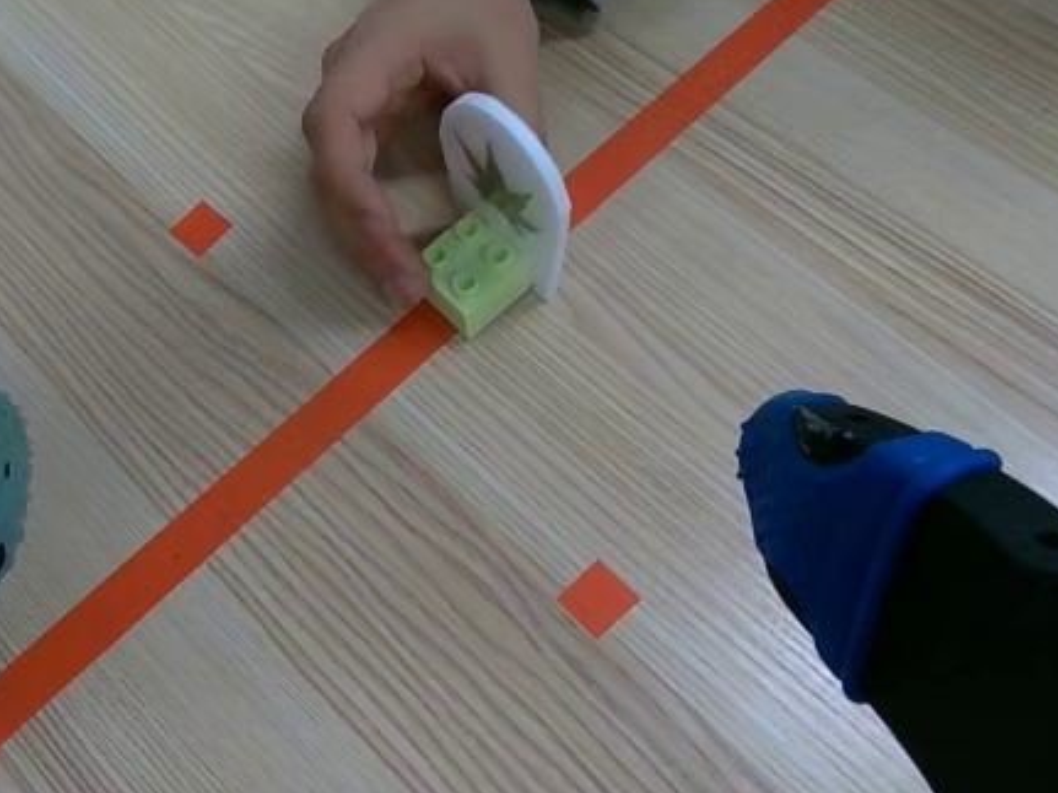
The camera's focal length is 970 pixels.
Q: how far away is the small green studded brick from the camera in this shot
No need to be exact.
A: 35 cm
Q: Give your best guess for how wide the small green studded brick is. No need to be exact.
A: 4 cm
